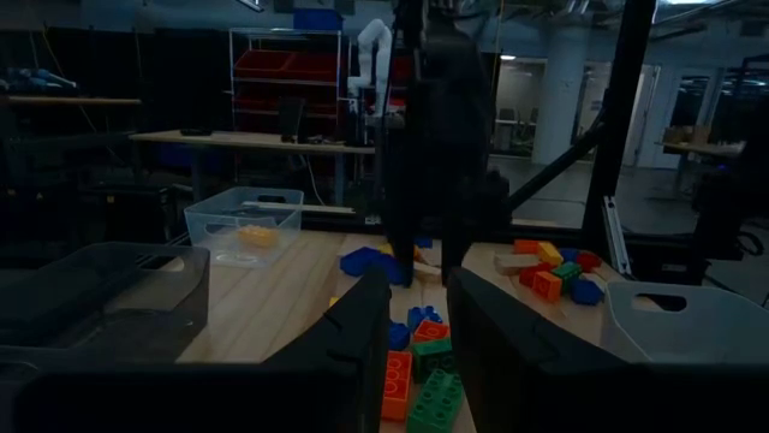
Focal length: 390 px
What is the depth gap between the gripper fingertips and the green brick located at [439, 402], along the approach direction only?
=> Roughly 152 mm
In the wrist camera, up or down from the end effector centerline, how far is the green brick located at [439, 402]?
=> 193 mm down
How far does the green brick located at [439, 402] sit to either side of the jaws?
=> 32 mm to the right
